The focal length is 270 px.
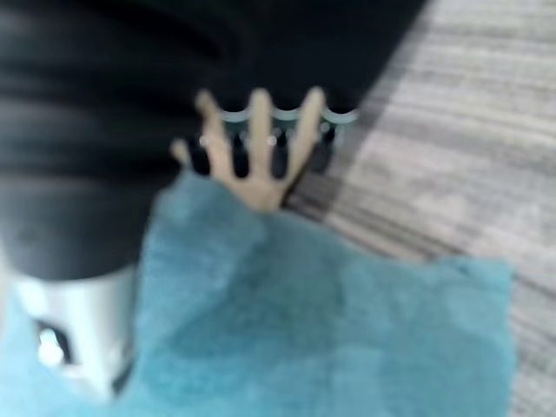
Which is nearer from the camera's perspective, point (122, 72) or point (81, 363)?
point (122, 72)

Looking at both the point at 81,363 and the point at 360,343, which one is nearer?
the point at 81,363

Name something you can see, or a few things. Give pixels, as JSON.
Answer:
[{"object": "cushion", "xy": [329, 321]}]

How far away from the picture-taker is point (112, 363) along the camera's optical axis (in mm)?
86

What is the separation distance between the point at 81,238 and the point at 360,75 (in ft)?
0.269

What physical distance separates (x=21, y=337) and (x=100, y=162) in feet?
0.425

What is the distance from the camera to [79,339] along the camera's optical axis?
0.257 ft

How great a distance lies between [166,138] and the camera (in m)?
0.062

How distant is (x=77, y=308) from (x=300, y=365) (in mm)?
105

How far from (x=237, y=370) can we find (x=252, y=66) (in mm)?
128

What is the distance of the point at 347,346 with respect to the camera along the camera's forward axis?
0.486 feet

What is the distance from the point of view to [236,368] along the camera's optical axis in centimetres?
13.3

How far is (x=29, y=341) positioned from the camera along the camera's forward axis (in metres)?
0.130

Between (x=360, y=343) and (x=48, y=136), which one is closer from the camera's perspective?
(x=48, y=136)

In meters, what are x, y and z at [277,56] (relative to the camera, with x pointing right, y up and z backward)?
(0.003, 0.040, -0.067)

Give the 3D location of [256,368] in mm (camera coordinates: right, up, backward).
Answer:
(-4, -72, -134)

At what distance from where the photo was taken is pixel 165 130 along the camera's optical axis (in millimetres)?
61

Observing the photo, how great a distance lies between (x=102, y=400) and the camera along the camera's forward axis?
0.106 metres
